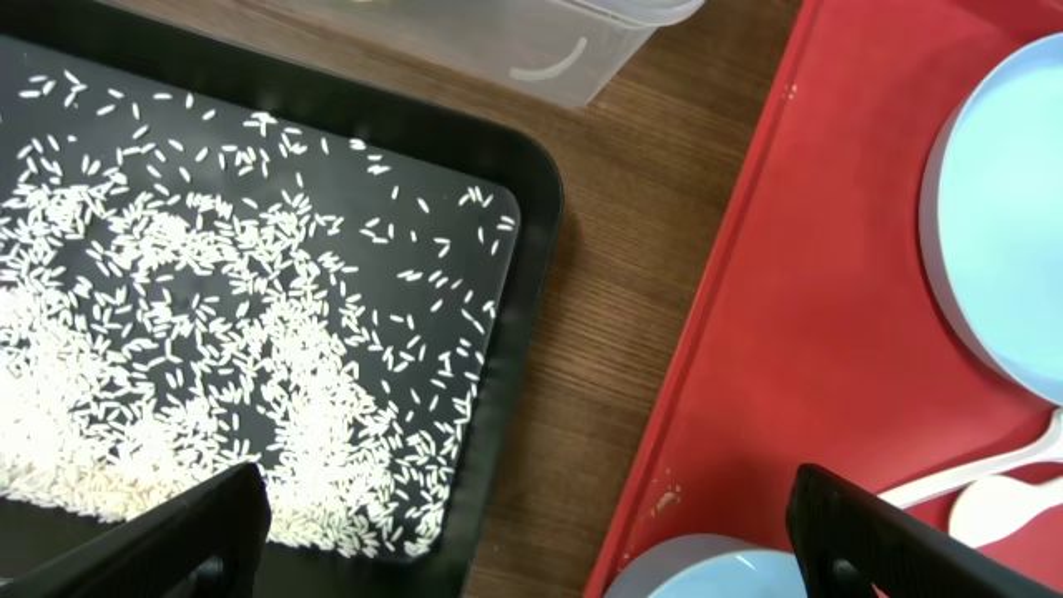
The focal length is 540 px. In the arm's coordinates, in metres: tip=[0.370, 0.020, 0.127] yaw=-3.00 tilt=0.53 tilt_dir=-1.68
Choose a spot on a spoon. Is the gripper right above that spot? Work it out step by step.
Spoon: pixel (999, 505)
Where the gripper would land: (484, 400)
Gap right in the image ~ 0.247 m
Gap up in the image ~ -0.053 m
Image right, in the arm's axes = (cos(yaw), sin(yaw)) = (cos(-3.00), sin(-3.00)) = (-0.990, -0.141)
Image up, in the arm's axes = (-sin(yaw), cos(yaw)) = (0.141, -0.990)
Move = gap right * image right + gap up * image up = 0.247 * (-0.990, -0.141) + (-0.053) * (0.141, -0.990) = (-0.252, 0.018) m
Goal = tip + move = (0.370, 0.020) + (-0.252, 0.018) = (0.118, 0.038) m
Length of the move = sqrt((-0.252)**2 + 0.018**2) = 0.253 m
Lined up (within 0.02 m)? 0.253 >= 0.02, so no
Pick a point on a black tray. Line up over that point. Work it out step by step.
Black tray: pixel (90, 30)
Where the gripper would land: (484, 400)
Gap right in the image ~ -0.146 m
Gap up in the image ~ 0.136 m
Image right, in the arm's axes = (cos(yaw), sin(yaw)) = (cos(-3.00), sin(-3.00)) = (-0.990, -0.141)
Image up, in the arm's axes = (-sin(yaw), cos(yaw)) = (0.141, -0.990)
Move = gap right * image right + gap up * image up = -0.146 * (-0.990, -0.141) + 0.136 * (0.141, -0.990) = (0.164, -0.114) m
Goal = tip + move = (0.370, 0.020) + (0.164, -0.114) = (0.534, -0.094) m
Length of the move = sqrt(0.164**2 + (-0.114)**2) = 0.200 m
Lined up before moving (within 0.02 m)? 0.200 >= 0.02, so no
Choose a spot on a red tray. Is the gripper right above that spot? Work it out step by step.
Red tray: pixel (824, 374)
Where the gripper would land: (484, 400)
Gap right in the image ~ 0.161 m
Gap up in the image ~ 0.009 m
Image right, in the arm's axes = (cos(yaw), sin(yaw)) = (cos(-3.00), sin(-3.00)) = (-0.990, -0.141)
Image up, in the arm's axes = (-sin(yaw), cos(yaw)) = (0.141, -0.990)
Move = gap right * image right + gap up * image up = 0.161 * (-0.990, -0.141) + 0.009 * (0.141, -0.990) = (-0.158, -0.032) m
Goal = tip + move = (0.370, 0.020) + (-0.158, -0.032) = (0.212, -0.012) m
Length of the move = sqrt((-0.158)**2 + (-0.032)**2) = 0.161 m
Lined up (within 0.02 m)? 0.161 >= 0.02, so no
